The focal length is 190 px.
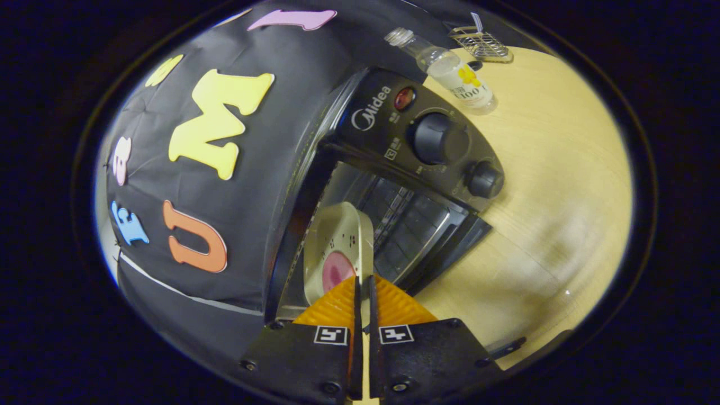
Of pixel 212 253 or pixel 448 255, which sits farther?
pixel 212 253

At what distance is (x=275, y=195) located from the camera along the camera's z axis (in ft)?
1.504

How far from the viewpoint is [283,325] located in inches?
2.42

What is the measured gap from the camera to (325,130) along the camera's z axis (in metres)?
0.087

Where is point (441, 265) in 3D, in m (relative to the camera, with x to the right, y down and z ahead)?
(0.098, 0.082, 0.194)

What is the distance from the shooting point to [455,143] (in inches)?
3.64

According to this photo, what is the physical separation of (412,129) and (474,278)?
196 mm

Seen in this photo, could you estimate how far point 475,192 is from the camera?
0.462ft

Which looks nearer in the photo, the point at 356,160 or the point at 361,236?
the point at 356,160

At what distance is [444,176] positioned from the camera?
4.85 inches

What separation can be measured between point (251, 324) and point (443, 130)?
3.061 ft

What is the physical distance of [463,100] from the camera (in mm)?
193

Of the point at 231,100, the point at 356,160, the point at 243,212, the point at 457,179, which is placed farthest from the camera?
the point at 243,212

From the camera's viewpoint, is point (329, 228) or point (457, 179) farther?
point (329, 228)

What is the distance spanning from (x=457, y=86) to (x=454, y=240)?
0.232 meters

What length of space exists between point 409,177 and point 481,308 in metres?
0.191

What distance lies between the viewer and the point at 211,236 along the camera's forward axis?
0.438m

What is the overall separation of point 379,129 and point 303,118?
392mm

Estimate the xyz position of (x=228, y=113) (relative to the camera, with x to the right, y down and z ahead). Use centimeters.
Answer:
(-34.8, -27.6, 31.1)

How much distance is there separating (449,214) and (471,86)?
202 millimetres

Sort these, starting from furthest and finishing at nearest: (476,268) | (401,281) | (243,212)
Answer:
(243,212) → (401,281) → (476,268)

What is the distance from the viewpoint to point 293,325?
0.206 ft

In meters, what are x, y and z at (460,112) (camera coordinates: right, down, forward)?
(0.072, -0.076, 0.099)
